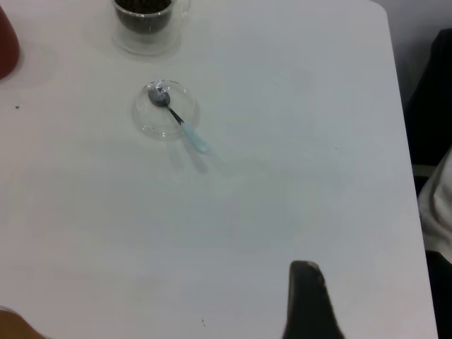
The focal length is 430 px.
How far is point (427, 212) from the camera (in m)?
0.730
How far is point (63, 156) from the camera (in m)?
0.513
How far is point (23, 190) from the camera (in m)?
0.486
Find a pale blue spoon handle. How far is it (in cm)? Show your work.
Location: (195, 139)
Edges: (181, 123), (206, 152)
Size in pixels = sqrt((206 - 181)^2 + (152 - 123)^2) = 38 px
Physical size ≈ 5.2 cm
Distance = focal length * physical size / size in pixels = 430 * 5.2 / 38 = 58.8 cm
